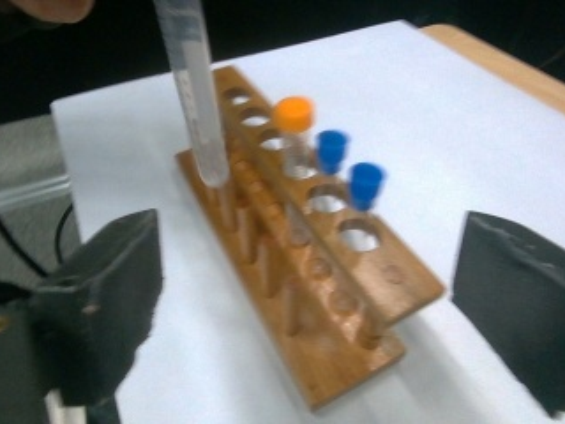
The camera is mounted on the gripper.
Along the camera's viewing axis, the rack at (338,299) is 25.3 cm out.
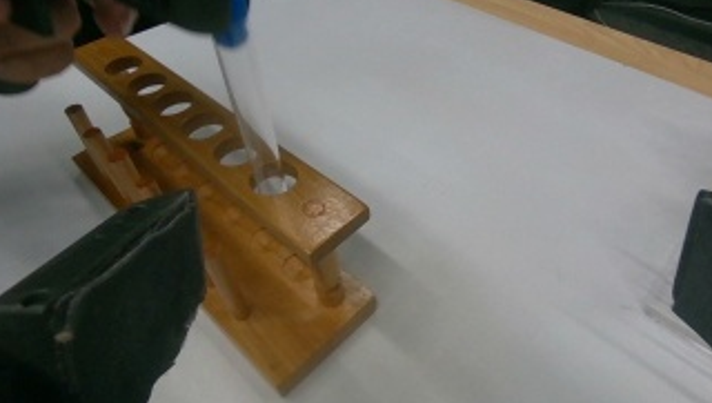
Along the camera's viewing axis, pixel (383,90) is 41.9 cm out.
